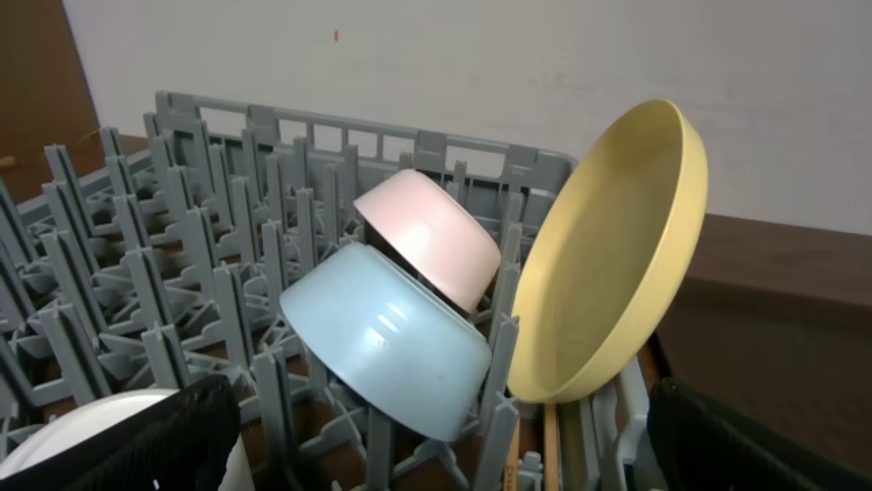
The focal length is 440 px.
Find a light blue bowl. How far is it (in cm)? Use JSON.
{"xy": [388, 334], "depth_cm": 18.9}
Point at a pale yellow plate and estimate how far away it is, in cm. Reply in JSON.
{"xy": [608, 273], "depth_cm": 28.2}
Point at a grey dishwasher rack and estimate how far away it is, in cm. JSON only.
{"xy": [205, 217], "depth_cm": 30.6}
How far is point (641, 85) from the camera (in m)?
0.538
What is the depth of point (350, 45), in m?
0.549
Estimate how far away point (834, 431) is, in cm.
30.6
